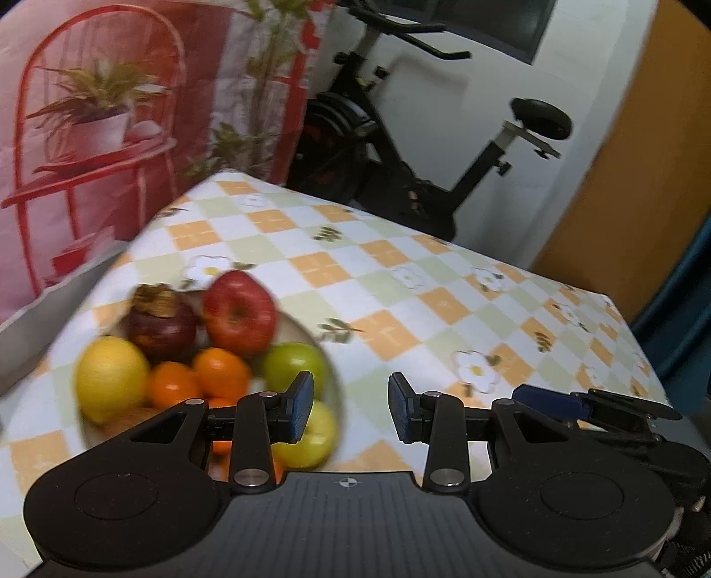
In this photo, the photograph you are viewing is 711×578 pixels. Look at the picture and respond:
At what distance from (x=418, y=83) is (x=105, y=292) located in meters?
1.301

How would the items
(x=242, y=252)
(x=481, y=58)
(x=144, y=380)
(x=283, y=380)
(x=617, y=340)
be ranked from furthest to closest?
(x=481, y=58) → (x=617, y=340) → (x=242, y=252) → (x=283, y=380) → (x=144, y=380)

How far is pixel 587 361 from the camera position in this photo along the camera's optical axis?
396mm

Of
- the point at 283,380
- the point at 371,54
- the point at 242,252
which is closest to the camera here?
the point at 283,380

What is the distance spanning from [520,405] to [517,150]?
1.268m

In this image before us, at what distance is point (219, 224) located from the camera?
1.248ft

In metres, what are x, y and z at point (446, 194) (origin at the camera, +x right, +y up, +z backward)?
(0.314, 0.345, -1.014)

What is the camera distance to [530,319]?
1.404ft

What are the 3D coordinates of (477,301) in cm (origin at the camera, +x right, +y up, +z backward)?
(16.8, 0.0, -41.8)

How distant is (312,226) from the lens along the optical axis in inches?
17.12

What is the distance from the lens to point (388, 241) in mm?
464

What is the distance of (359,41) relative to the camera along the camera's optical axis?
893 mm

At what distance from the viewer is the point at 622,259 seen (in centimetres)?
55.8

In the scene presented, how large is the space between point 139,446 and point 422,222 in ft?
3.702

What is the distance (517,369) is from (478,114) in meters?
1.095

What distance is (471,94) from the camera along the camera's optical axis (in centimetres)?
101.8

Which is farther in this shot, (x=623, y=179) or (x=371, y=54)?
(x=371, y=54)

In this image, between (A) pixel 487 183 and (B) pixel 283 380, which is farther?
(A) pixel 487 183

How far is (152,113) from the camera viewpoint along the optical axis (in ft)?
1.811

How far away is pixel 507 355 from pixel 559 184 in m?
1.041

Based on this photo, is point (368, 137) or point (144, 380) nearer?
point (144, 380)

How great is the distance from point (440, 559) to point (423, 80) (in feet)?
4.619

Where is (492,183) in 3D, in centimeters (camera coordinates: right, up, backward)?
(55.8, 45.8, -116.0)
